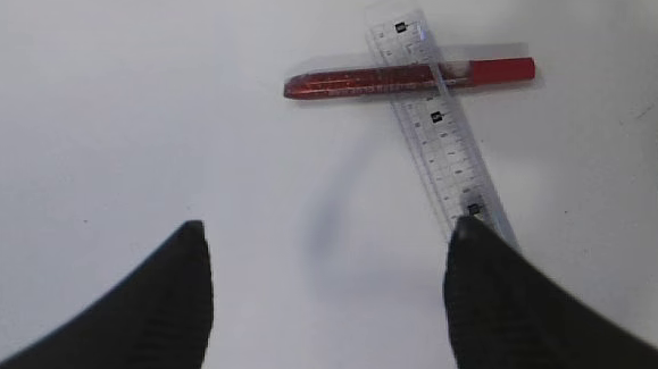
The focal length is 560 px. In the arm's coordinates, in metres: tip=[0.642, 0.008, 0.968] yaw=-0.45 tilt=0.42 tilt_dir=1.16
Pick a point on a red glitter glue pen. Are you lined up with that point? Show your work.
Red glitter glue pen: at (408, 76)
Where the gripper would land: (324, 162)
Error right in the image ≈ 0.044 m
Error up in the image ≈ 0.045 m
Image right, in the arm's axes = (cos(yaw), sin(yaw)) = (cos(-0.45), sin(-0.45)) = (0.900, -0.435)
Image up, in the arm's axes = (-sin(yaw), cos(yaw)) = (0.435, 0.900)
Move = error right * image right + error up * image up = 0.044 * (0.900, -0.435) + 0.045 * (0.435, 0.900) = (0.059, 0.021) m
New position = tip + move = (0.642, 0.008) + (0.059, 0.021) = (0.701, 0.029) m
Distance to move = sqrt(0.059^2 + 0.021^2) = 0.063 m
Lined up (within 0.02 m)? 0.063 >= 0.02, so no
